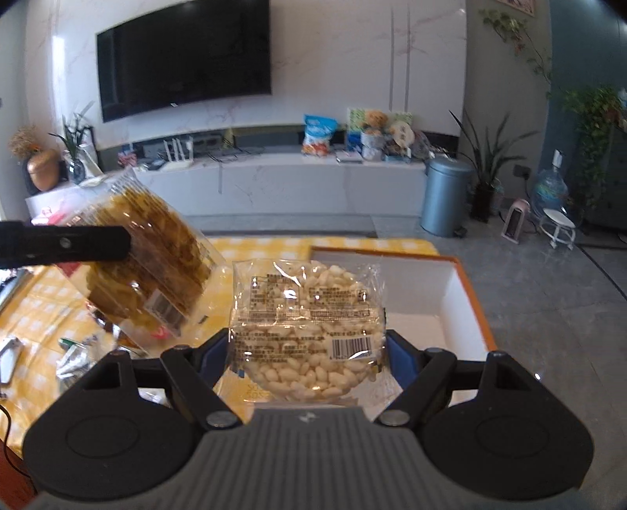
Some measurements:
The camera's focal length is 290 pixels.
<question>Is the spot at (166,92) nearer the camera than the spot at (115,162) is? True or false?</question>
<answer>True.</answer>
<question>Can you estimate how far the orange box located at (468,283) is from the spot at (169,191) (metres)? Digits only.</question>
<answer>1.68</answer>
<question>Is the orange box located at (468,283) more in the foreground than the round puffed-rice cake located at (309,326)? True or false?</question>
<answer>False.</answer>
<question>please estimate depth for the spot at (285,24)
Give it in metres. Digits only.</question>
<answer>1.25</answer>
<question>Depth of the spot at (391,54) minus depth of the spot at (439,266) (metres)? Digits only.</question>
<answer>0.94</answer>
<question>What's the length of the vector from the spot at (462,329) to the round puffed-rice cake located at (309,326) (metres)? Digits only.</question>
<answer>0.29</answer>
<question>At what distance from the camera does the spot at (169,191) appear (metres)? Digits only.</question>
<answer>1.58</answer>
